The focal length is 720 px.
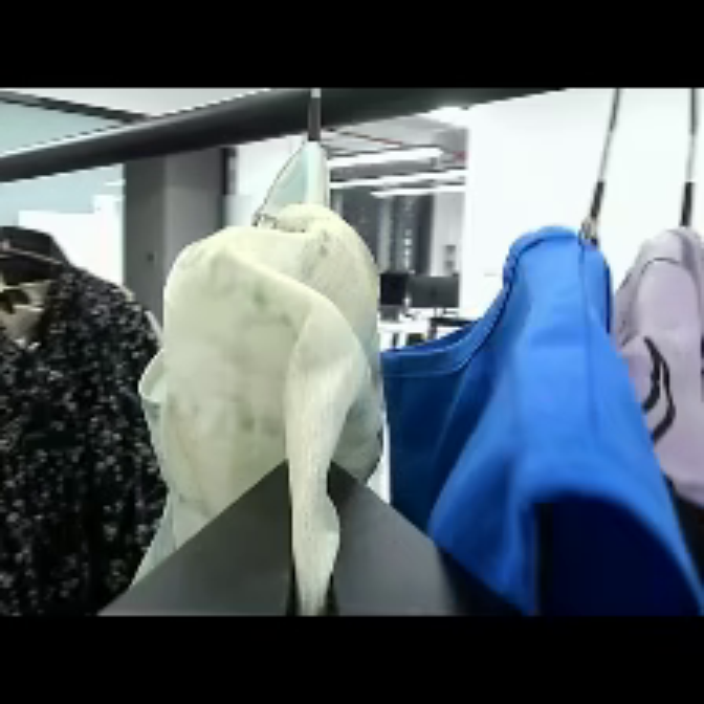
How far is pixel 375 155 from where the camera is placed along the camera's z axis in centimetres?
513.5

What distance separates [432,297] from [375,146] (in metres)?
1.49

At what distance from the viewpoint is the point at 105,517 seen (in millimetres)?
754

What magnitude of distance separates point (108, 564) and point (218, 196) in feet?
15.21

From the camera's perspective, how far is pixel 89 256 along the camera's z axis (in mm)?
4899

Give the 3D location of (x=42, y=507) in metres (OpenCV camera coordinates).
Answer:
(-0.261, 0.116, 0.714)

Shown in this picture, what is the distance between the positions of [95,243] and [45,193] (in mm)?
459

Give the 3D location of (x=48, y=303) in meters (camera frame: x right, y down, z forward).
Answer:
(-0.253, -0.086, 0.708)

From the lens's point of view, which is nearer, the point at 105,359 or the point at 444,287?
the point at 105,359

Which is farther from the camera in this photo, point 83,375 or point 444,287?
point 444,287

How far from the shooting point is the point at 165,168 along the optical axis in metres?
5.17

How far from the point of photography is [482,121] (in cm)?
467.8

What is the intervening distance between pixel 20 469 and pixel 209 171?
473.1 centimetres

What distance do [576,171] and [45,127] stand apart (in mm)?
3200

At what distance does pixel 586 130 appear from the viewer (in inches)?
169.14

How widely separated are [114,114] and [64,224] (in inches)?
30.85

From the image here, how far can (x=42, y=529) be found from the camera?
71.8 cm

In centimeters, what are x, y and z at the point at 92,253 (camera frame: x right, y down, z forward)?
(-145.7, -93.9, 492.4)

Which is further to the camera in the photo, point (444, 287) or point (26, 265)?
point (444, 287)

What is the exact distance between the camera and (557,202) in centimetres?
438.1

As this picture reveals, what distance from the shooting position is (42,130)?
14.203ft
